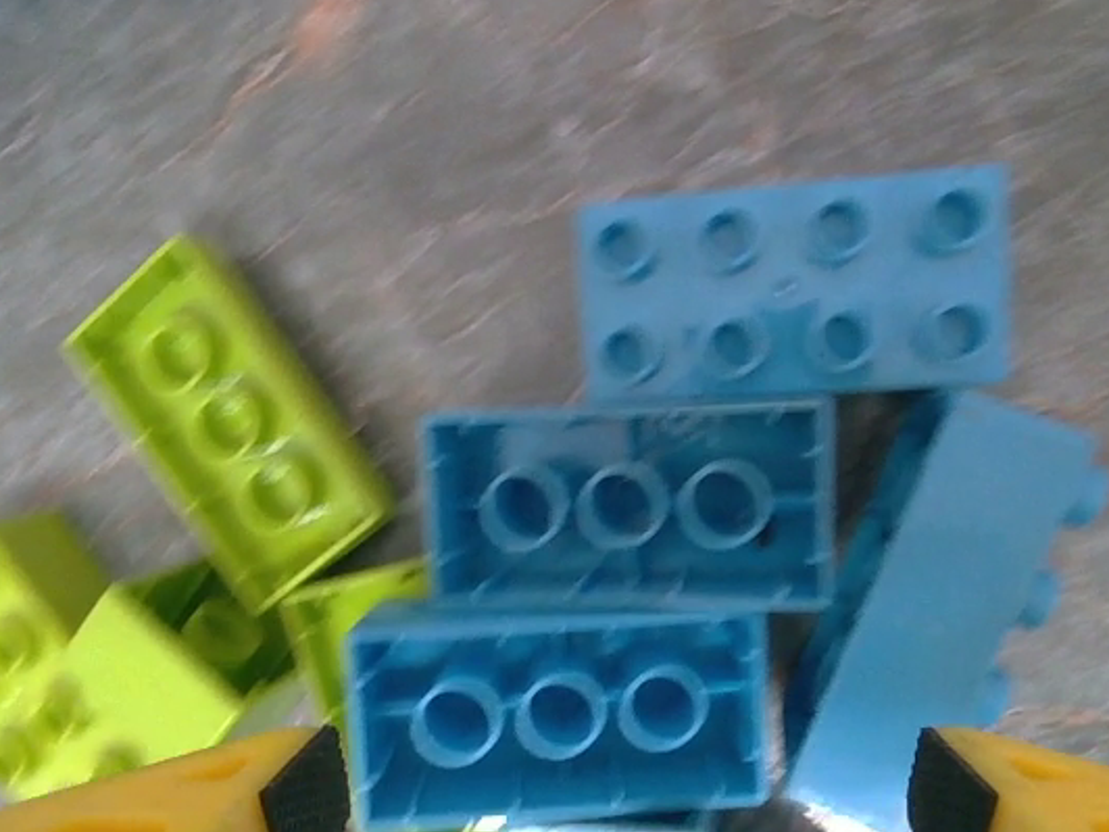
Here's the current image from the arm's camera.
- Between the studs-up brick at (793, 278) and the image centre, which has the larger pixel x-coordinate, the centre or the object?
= the object
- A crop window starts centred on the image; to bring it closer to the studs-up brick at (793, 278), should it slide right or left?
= right
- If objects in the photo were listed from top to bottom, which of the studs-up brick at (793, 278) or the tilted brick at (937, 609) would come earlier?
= the studs-up brick
